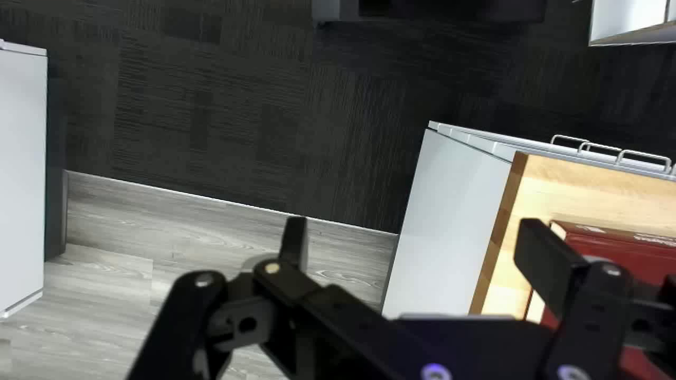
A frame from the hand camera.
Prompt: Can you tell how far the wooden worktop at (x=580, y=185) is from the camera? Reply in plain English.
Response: 0.41 meters or so.

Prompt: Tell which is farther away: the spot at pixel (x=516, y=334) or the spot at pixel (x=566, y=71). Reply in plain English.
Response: Farther: the spot at pixel (x=566, y=71)

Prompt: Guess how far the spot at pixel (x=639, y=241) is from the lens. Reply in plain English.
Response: About 0.39 meters from the camera.

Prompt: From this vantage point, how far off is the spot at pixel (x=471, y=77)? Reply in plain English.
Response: 1.23 meters or so.

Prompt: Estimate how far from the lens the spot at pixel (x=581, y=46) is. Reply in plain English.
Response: I'd estimate 1.20 meters.

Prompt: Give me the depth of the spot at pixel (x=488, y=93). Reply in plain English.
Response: I'd estimate 1.24 meters.

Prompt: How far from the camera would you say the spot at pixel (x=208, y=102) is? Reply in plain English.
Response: 1.29 meters from the camera.

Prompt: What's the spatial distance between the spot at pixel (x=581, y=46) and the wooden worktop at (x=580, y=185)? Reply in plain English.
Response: approx 1.03 meters

